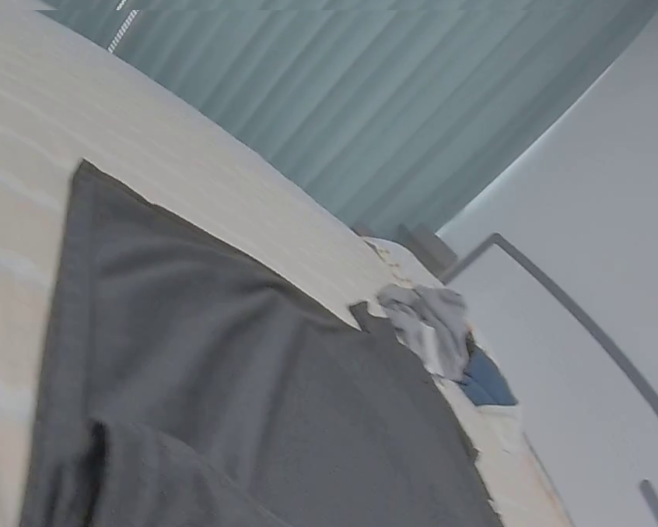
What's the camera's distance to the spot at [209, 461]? 0.151 m.
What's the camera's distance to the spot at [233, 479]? 0.154 m.
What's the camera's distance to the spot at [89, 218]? 0.229 m.
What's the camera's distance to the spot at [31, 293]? 0.151 m.
